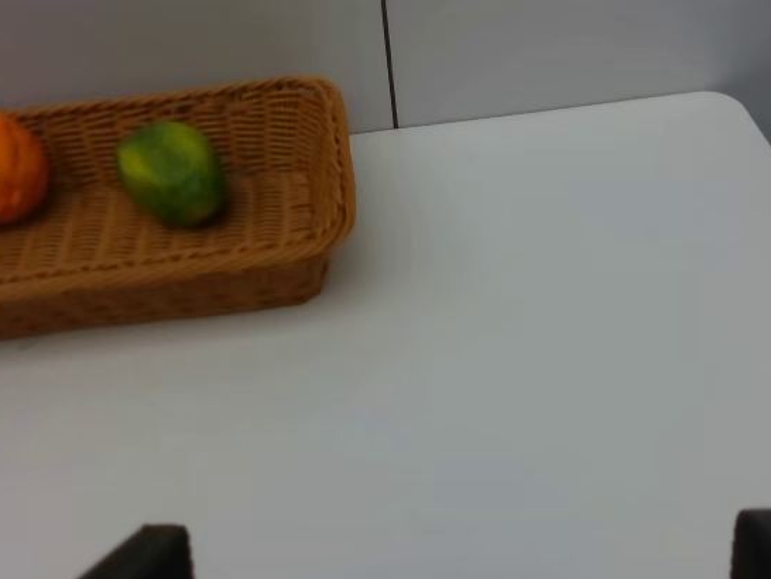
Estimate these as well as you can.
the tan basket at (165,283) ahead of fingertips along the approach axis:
36 centimetres
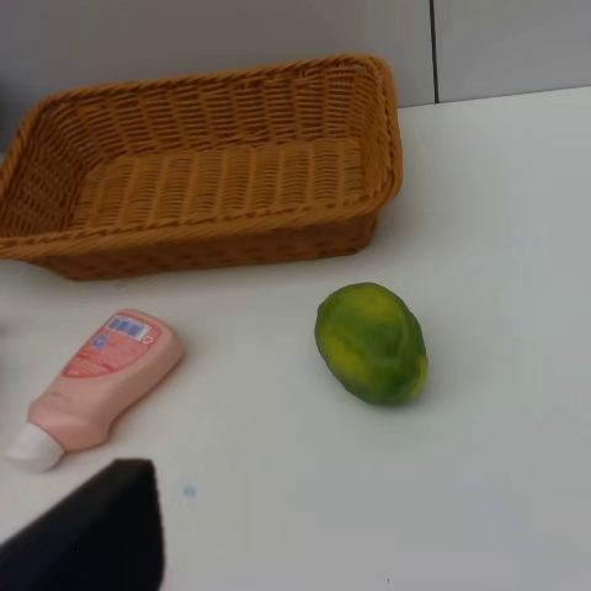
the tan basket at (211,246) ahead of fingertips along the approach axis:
40 centimetres
